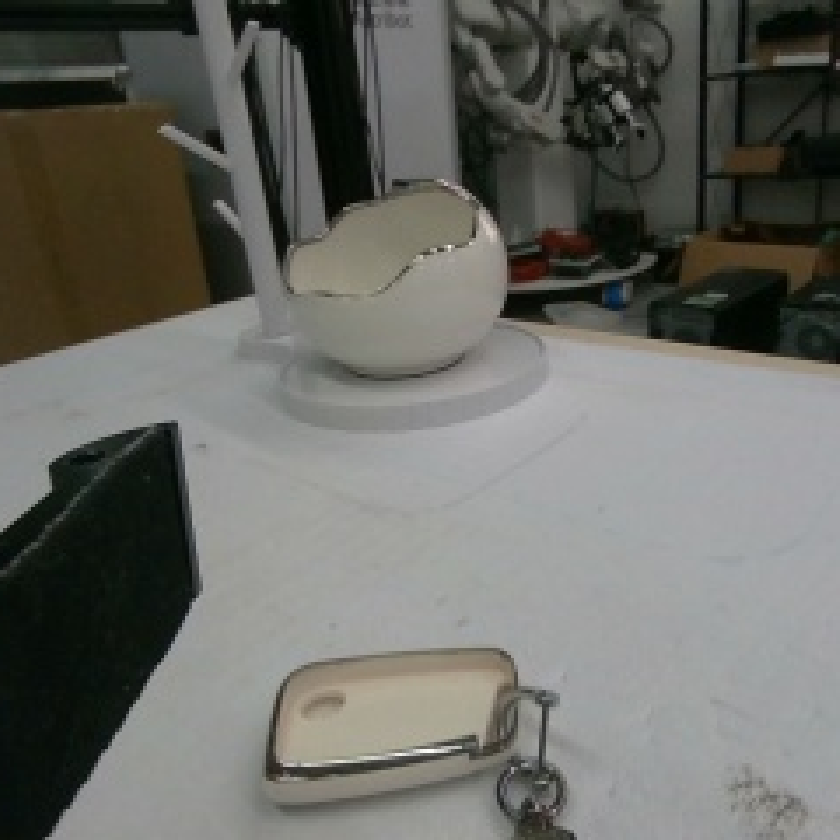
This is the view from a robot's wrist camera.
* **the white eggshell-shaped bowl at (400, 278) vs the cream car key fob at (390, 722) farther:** The white eggshell-shaped bowl
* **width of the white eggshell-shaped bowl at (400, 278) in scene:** 5 in
